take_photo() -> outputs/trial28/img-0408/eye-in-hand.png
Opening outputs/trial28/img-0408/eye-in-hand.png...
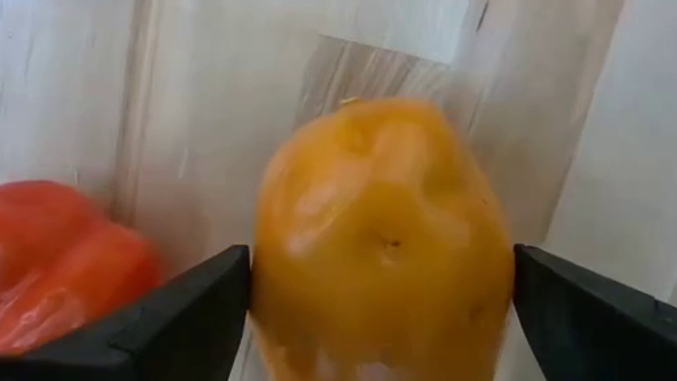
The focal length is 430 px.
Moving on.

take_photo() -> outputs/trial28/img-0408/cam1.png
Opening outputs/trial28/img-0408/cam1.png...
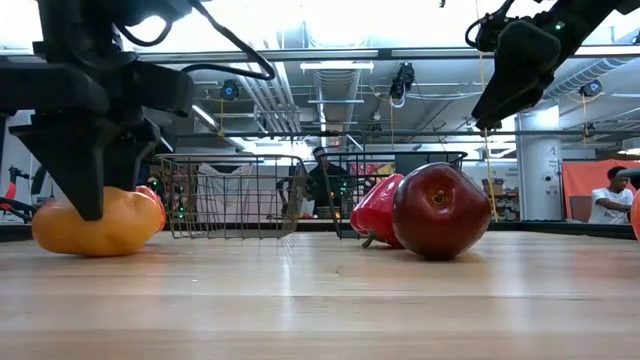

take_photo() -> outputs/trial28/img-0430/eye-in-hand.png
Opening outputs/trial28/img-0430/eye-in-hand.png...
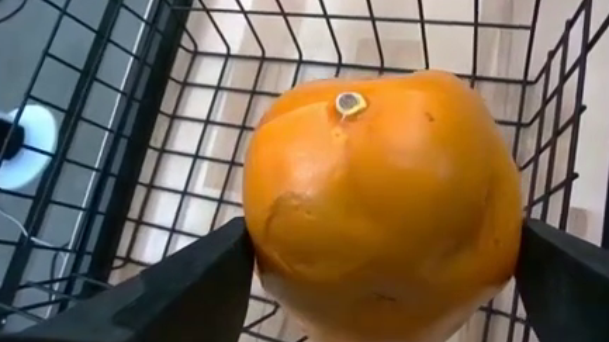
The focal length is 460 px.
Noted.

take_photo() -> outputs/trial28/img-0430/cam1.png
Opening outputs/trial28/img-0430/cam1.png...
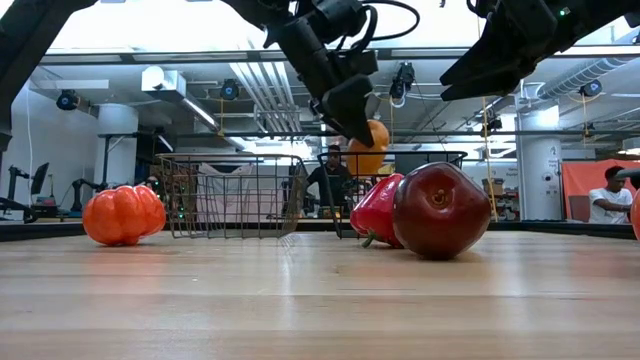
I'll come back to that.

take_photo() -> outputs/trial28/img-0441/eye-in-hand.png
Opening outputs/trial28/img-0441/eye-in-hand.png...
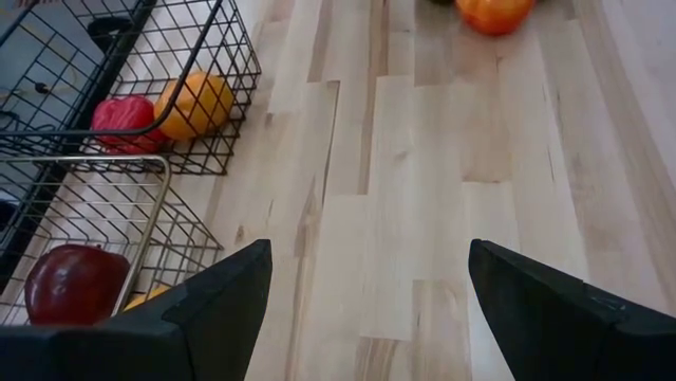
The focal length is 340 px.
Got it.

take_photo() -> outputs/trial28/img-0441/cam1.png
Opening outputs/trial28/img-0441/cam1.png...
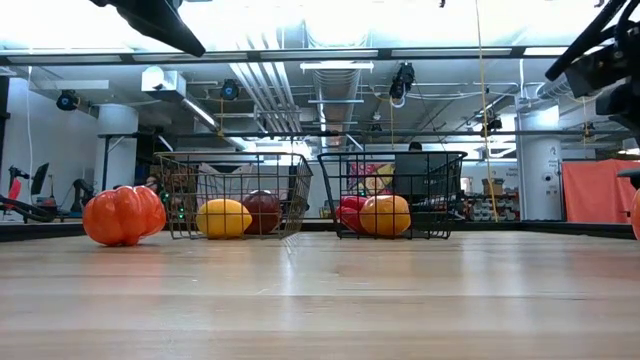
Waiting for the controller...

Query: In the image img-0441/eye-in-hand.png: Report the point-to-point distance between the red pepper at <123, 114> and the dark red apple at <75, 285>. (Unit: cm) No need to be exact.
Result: Around 19 centimeters
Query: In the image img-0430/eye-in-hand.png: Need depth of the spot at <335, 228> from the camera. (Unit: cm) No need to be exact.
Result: Around 8 centimeters
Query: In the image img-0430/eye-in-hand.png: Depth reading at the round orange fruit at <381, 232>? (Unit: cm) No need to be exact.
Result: Around 8 centimeters
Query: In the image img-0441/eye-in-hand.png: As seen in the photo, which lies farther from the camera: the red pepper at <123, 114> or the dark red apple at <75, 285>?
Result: The red pepper
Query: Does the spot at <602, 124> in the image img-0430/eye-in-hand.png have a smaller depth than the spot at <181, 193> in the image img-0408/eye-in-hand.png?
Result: No
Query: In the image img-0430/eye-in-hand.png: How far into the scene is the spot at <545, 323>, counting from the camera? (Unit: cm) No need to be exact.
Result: Around 9 centimeters
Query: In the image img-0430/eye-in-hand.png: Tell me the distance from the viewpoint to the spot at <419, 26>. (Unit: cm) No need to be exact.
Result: Around 28 centimeters
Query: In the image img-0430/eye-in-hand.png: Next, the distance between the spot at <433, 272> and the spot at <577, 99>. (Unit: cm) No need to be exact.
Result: Around 11 centimeters
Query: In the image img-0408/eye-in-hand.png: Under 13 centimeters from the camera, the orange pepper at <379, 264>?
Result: Yes
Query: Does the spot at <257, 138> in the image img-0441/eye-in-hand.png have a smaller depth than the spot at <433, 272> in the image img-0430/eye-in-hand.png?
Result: No
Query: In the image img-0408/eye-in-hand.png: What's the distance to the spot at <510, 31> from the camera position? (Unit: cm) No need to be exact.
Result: Around 12 centimeters
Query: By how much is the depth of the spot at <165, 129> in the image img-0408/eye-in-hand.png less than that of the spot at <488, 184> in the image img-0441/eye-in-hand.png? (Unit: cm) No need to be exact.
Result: 17 centimeters
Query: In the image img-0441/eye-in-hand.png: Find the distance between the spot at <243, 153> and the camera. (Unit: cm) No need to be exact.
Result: Around 39 centimeters
